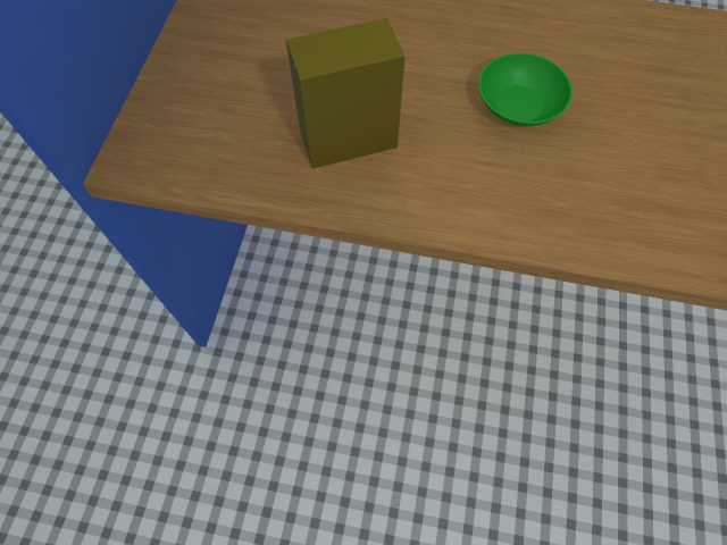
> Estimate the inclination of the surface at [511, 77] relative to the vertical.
51 degrees
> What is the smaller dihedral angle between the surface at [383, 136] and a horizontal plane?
90 degrees
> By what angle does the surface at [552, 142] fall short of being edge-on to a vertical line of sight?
90 degrees
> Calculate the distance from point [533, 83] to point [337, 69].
338 millimetres
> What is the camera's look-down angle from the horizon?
64 degrees
